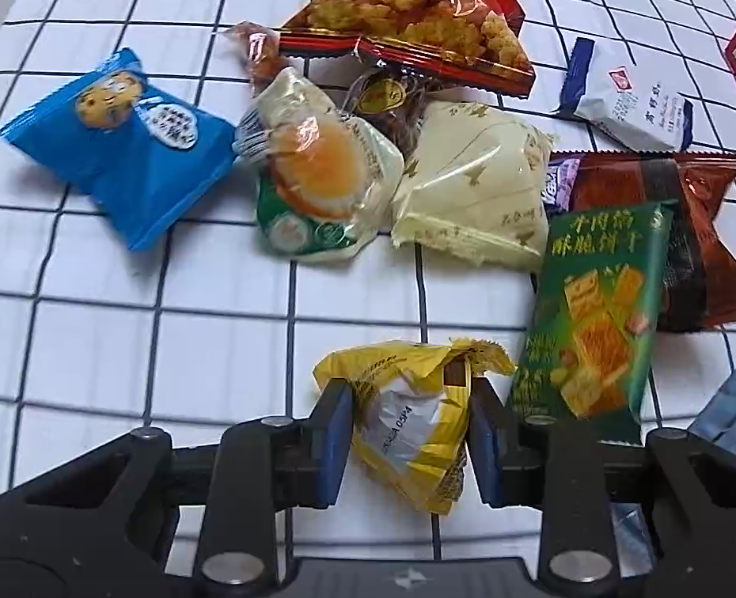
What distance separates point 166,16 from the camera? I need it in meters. 0.262 meters
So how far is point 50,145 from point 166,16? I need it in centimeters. 11.2 centimeters
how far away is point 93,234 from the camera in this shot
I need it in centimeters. 20.6 centimeters
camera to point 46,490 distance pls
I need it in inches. 2.9 inches
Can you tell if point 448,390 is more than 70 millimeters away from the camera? yes
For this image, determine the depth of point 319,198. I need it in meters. 0.200 meters
